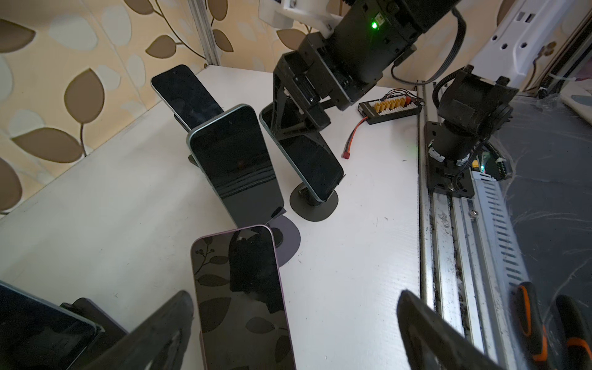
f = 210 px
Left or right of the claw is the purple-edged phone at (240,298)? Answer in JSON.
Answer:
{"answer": "left"}
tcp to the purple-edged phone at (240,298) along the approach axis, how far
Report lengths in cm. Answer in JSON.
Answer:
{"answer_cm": 5.0}
